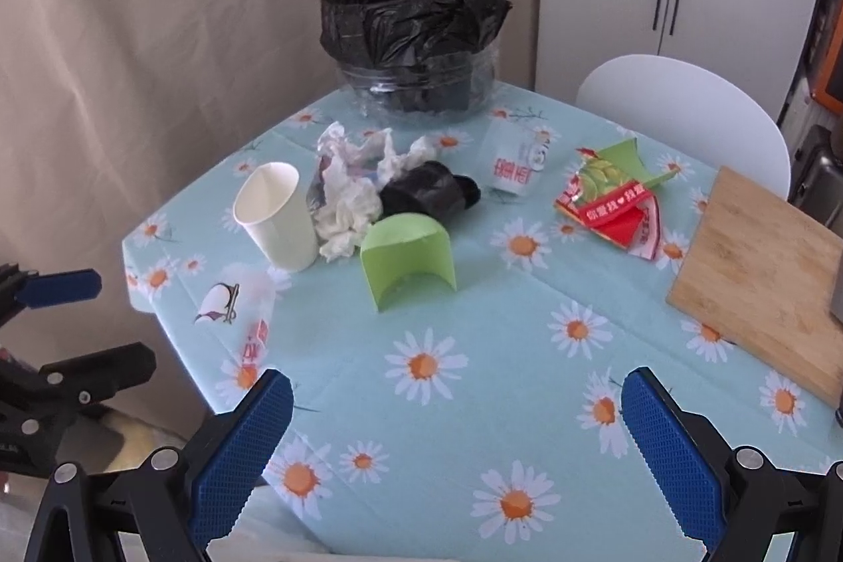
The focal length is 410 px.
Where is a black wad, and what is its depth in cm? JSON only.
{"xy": [427, 192], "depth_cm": 37.6}
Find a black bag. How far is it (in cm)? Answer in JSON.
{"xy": [417, 40], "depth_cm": 40.2}
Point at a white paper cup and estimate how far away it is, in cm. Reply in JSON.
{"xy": [278, 216], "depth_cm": 32.3}
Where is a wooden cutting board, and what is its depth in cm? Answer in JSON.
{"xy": [779, 295], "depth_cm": 31.4}
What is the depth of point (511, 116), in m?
0.550
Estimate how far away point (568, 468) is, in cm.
25.9
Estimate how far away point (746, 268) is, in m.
0.340
